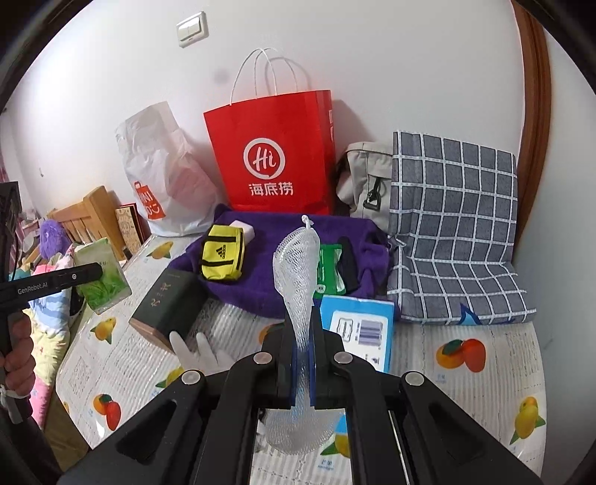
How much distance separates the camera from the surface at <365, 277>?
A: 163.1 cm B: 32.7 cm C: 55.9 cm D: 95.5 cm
B: 32.7 cm
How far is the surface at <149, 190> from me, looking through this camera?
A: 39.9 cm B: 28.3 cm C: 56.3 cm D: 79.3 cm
A: 39.9 cm
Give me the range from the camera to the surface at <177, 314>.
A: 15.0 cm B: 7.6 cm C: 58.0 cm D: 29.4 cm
D: 29.4 cm
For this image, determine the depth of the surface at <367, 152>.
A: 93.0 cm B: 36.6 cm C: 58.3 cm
B: 36.6 cm
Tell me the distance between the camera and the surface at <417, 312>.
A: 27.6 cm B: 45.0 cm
A: 27.6 cm
